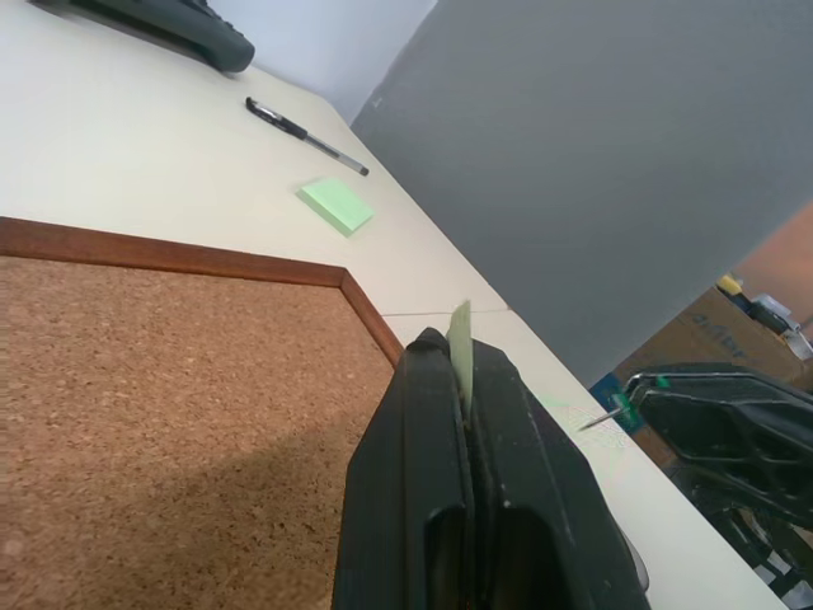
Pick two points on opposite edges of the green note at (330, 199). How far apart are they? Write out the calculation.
Real span ≈ 5.6 cm
Edges: (312, 183), (361, 225)
Span in the image = √((361 - 312)² + (225 - 183)²) = 65 px
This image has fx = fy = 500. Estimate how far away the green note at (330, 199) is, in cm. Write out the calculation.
Depth = focal length · real span / span in the image = 500 · 5.6 / 65 = 43.1 cm
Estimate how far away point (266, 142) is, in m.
0.440
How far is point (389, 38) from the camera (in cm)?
77.5
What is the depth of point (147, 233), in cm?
23.8
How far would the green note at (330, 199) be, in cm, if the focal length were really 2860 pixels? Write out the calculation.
Depth = focal length · real span / span in the image = 2860 · 5.6 / 65 = 246.4 cm
